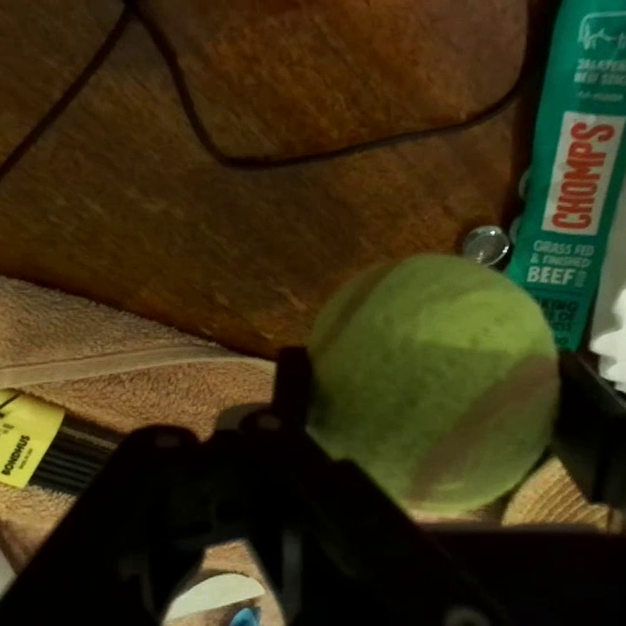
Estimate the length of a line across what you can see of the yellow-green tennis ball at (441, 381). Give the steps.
Real size ~ 5.9 cm
Edges: (329, 303), (541, 452)
Size in pixels = sqrt((541 - 329)**2 + (452 - 303)**2) = 259 px
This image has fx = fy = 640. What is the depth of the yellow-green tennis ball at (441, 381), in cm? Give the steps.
Distance from the camera = focal length * real size / size in pixels = 640 * 5.9 / 259 = 14.6 cm
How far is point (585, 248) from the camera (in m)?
0.246
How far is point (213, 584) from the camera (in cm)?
36.8
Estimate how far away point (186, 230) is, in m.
0.257
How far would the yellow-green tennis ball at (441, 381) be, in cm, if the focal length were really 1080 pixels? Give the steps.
Distance from the camera = focal length * real size / size in pixels = 1080 * 5.9 / 259 = 24.6 cm
